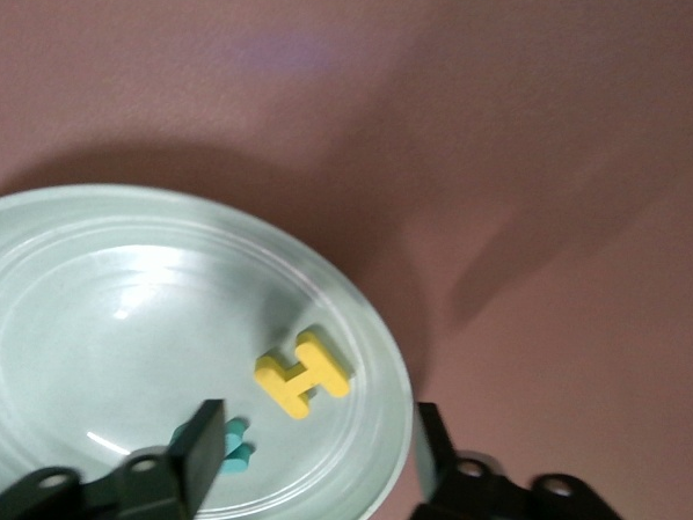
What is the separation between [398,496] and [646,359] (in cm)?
13.9

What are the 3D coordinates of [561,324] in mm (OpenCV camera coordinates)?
(92, 28, 190)

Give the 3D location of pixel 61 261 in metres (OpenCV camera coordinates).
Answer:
(-0.103, 0.000, 0.162)

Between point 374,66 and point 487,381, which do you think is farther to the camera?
point 487,381

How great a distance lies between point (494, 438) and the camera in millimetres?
218

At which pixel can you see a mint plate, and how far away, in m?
(79,261), 0.163 m

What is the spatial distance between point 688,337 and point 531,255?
9.0 centimetres

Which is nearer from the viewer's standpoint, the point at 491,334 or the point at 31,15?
the point at 31,15

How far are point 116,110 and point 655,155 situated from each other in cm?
18.7

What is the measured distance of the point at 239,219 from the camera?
134 millimetres

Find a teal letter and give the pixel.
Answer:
[232, 448]

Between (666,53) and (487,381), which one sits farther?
(487,381)

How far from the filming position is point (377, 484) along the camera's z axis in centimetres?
19.3

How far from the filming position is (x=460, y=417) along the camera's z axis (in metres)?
0.211

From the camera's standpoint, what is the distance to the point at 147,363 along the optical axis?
7.27 inches

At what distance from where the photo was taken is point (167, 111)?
146mm

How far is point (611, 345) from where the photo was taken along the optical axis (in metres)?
0.196

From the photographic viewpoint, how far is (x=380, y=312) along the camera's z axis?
0.601 ft

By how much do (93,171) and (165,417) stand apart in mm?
110
